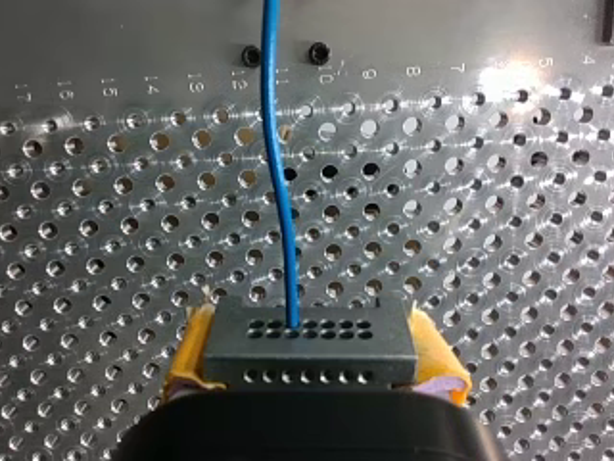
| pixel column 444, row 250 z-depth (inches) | 11 |
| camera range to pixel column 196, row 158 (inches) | 11 |
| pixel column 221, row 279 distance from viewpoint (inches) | 12 |
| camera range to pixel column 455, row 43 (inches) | 10 |
